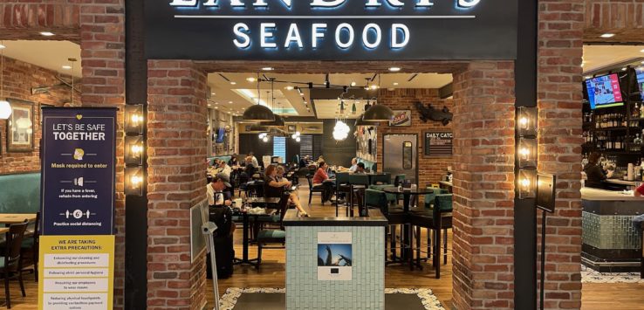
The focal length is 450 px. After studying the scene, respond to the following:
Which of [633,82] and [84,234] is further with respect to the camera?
[633,82]

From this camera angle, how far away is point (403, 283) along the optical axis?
5.68 m

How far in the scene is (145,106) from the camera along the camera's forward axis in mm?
3969

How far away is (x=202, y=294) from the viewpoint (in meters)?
4.44

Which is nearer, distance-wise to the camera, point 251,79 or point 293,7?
point 293,7

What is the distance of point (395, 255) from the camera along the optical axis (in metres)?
6.77

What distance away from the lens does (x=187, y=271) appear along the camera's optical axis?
157 inches

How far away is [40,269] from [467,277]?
3.65 metres

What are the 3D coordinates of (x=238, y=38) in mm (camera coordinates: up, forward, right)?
(1022, 3982, -734)

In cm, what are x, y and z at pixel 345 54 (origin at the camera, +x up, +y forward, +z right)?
(89, 401, 21)

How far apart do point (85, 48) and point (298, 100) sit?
971 cm

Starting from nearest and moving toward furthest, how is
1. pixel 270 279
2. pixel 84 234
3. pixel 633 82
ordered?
pixel 84 234
pixel 270 279
pixel 633 82

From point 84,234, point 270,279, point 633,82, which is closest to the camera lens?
point 84,234

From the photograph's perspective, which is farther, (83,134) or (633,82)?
(633,82)

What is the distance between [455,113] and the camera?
4445mm

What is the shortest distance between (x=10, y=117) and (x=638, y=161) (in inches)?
445

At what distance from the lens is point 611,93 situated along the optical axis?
28.5ft

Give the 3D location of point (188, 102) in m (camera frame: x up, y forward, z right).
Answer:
(0.46, 4.01, -1.19)

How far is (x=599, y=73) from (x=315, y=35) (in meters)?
7.83

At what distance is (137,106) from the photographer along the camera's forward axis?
3908mm

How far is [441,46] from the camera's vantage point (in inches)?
156

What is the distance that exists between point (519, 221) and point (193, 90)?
318 cm

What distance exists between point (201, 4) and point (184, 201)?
68.0 inches
